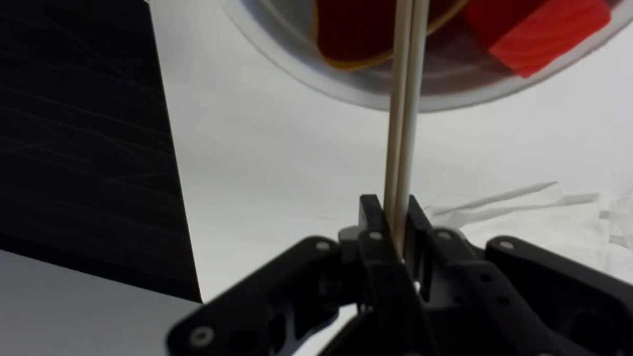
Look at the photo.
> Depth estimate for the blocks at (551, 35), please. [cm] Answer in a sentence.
The estimated depth of the blocks at (551, 35) from the camera is 11.6 cm.
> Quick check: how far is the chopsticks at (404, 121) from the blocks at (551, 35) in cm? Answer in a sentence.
In the real scene, the chopsticks at (404, 121) and the blocks at (551, 35) are separated by 5.1 cm, point to point.
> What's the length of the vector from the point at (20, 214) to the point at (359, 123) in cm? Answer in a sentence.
The straight-line distance between the point at (20, 214) and the point at (359, 123) is 238.0 cm.
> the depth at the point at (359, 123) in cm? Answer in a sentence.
The estimated depth of the point at (359, 123) from the camera is 24.0 cm.
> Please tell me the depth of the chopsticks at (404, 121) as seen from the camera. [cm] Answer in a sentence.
The distance between the lens and the chopsticks at (404, 121) is 13.5 cm.
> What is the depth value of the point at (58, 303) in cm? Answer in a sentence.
In camera coordinates, the point at (58, 303) has a depth of 213.6 cm.
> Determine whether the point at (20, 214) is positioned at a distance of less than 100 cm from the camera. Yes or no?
no
